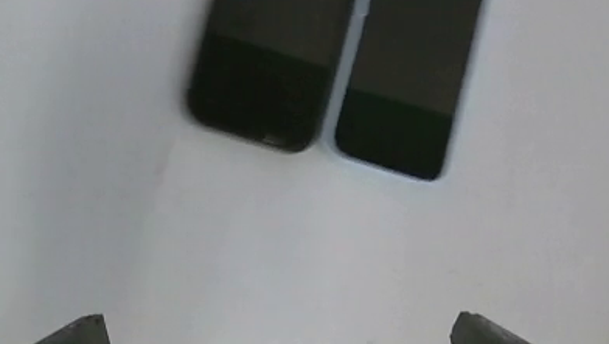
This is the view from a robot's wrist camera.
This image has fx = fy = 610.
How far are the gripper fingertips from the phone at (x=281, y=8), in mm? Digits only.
234
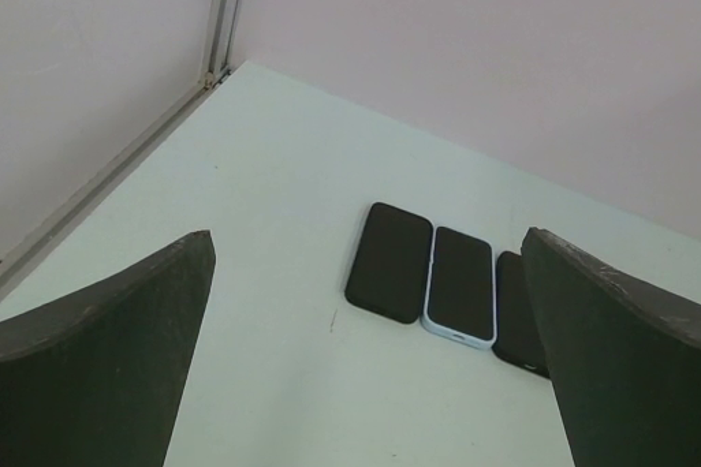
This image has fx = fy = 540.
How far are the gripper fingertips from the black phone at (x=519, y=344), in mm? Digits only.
430
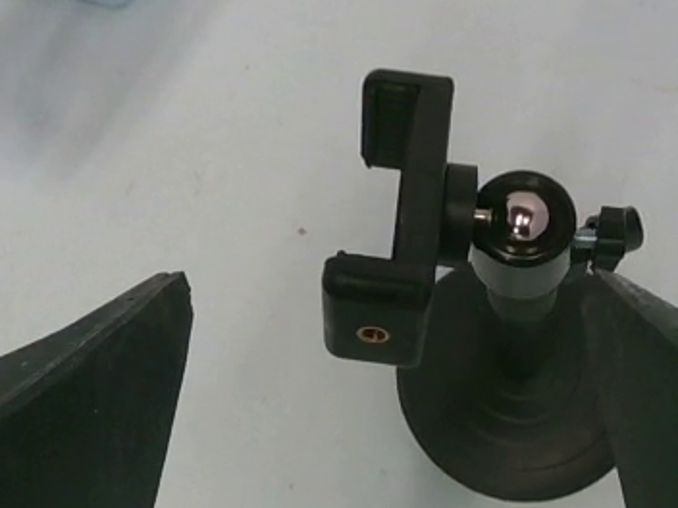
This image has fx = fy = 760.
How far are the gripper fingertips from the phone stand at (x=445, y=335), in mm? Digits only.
209
